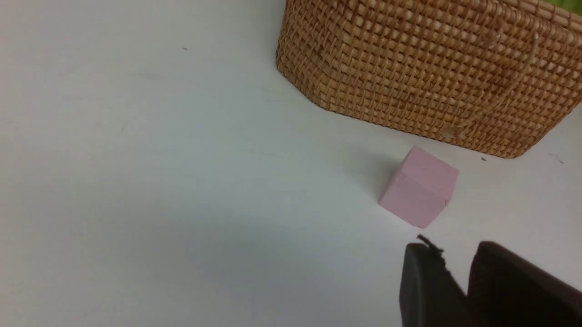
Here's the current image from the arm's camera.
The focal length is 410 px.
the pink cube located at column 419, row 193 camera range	25.3 centimeters
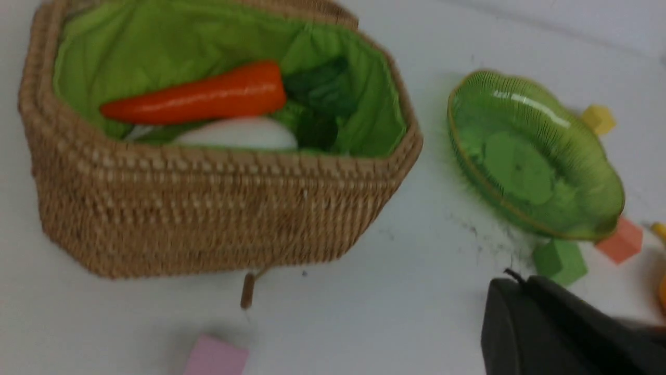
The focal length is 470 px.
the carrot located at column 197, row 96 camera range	38.7 centimeters
